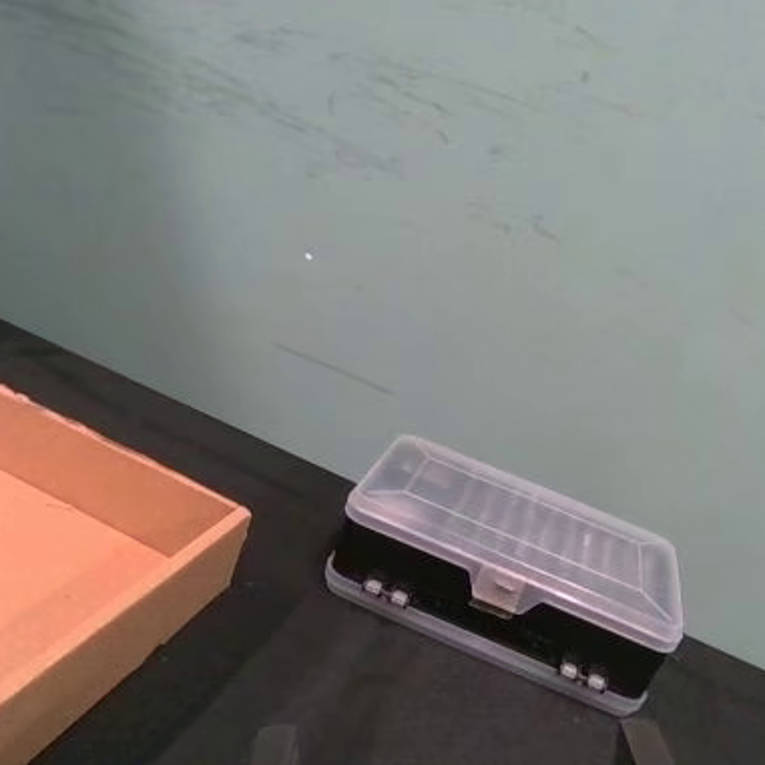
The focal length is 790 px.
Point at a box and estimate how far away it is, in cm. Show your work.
Pixel: (494, 565)
Edges: (348, 503), (677, 642)
Size in pixels = sqrt((677 - 348)**2 + (642 - 503)**2) = 357 px
Real size ~ 15.2 cm
Distance = focal length * real size / size in pixels = 790 * 15.2 / 357 = 33.6 cm
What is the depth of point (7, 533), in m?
0.334
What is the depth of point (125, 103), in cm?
71.4
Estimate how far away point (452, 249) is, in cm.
66.2
